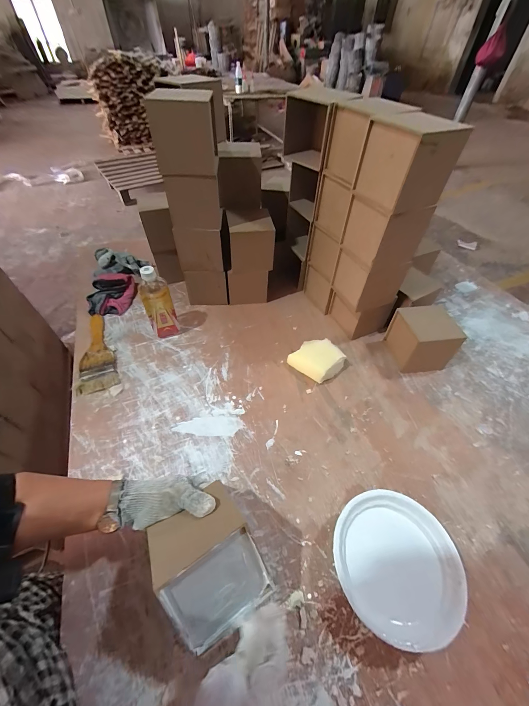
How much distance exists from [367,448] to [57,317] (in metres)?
2.132

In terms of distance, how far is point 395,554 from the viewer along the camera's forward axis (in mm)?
405

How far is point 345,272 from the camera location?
0.643m

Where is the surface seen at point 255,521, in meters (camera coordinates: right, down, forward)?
(-0.014, 0.278, 0.457)

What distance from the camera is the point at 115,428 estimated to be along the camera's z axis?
0.546m

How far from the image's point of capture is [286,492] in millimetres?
486

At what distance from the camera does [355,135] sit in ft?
1.569

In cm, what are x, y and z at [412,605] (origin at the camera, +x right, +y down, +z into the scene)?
(19.6, 33.3, 36.5)

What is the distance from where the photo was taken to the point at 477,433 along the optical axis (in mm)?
565

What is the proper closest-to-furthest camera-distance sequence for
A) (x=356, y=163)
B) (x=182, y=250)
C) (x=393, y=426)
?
(x=356, y=163) → (x=393, y=426) → (x=182, y=250)

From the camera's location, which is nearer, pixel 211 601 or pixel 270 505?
pixel 211 601

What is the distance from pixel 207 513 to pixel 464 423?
0.547m

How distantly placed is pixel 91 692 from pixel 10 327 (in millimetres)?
1224

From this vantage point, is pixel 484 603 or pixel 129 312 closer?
pixel 484 603

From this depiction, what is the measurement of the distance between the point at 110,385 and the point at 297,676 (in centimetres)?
57.2

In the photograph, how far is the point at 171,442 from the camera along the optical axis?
1.760 ft

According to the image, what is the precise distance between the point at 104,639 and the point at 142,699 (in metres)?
0.082

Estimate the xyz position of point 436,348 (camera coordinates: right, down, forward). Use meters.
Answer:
(0.379, -0.009, 0.607)

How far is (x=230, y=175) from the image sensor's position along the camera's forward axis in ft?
2.214

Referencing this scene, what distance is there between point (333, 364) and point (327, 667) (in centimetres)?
46.5

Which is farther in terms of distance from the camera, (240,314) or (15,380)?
(15,380)

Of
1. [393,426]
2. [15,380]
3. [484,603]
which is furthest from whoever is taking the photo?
[15,380]

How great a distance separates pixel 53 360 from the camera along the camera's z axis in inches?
48.51
